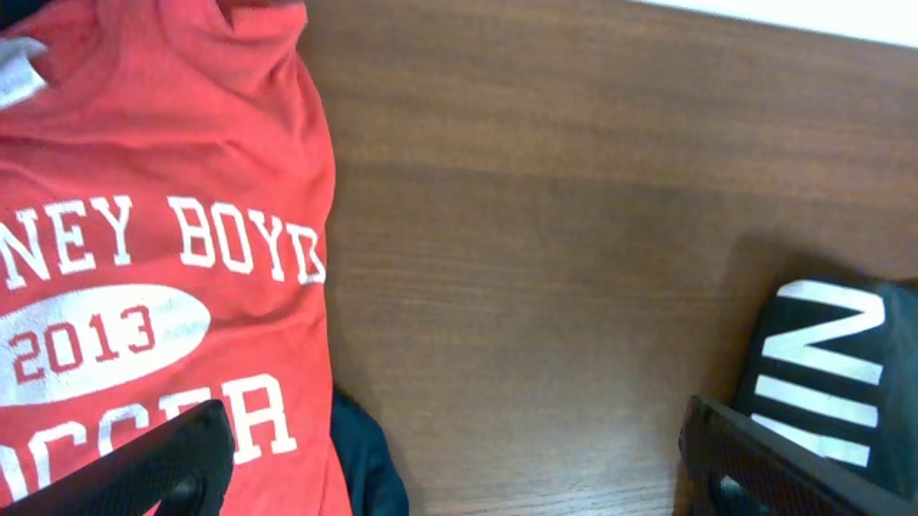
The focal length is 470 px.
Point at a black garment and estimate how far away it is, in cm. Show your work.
Position in the image: (377, 493)
Opposite edges: (340, 461), (388, 447)
Apparent size = √((388 − 340)² + (461 − 447)²) = 50 px
Actual size ≈ 3.3 cm
Depth = focal length × actual size / apparent size = 470 × 3.3 / 50 = 31.0 cm
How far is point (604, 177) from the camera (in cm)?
36.2
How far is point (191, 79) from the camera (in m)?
0.261
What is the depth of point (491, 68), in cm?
34.8
